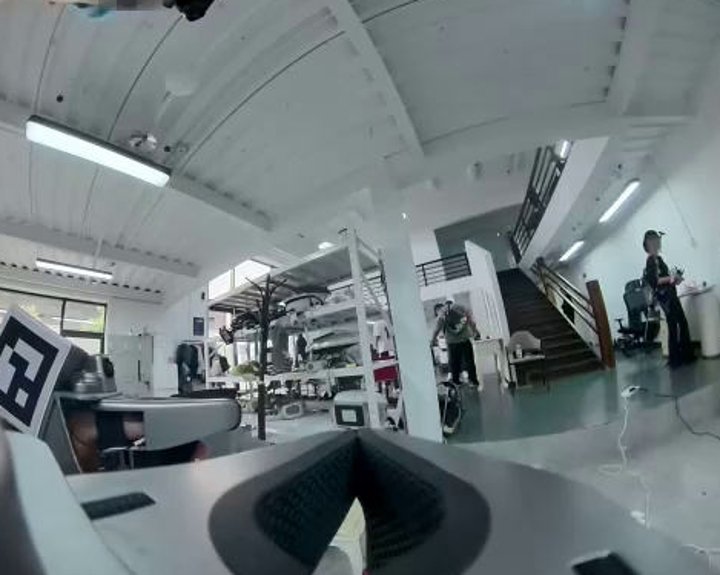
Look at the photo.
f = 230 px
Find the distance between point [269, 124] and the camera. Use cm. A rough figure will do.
149 cm.
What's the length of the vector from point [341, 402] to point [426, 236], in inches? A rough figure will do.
261 in.
